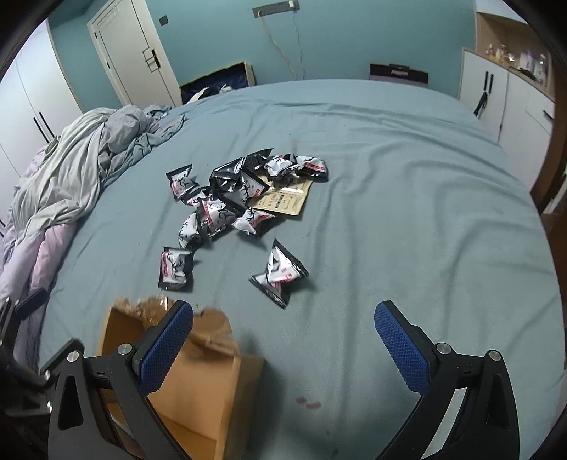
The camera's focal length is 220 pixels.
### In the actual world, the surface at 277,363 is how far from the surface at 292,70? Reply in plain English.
Close to 176.2 cm.

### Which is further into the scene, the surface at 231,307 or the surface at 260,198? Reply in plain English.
The surface at 260,198 is the more distant one.

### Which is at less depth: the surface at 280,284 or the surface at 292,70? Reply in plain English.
The surface at 280,284 is the nearer one.

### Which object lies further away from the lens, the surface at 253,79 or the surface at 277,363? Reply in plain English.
The surface at 253,79 is farther.

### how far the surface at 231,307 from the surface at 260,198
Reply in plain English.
~16.4 cm

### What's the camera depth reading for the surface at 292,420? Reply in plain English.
The surface at 292,420 sits about 16.4 cm away.

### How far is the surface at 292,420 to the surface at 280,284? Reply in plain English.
Close to 15.0 cm.

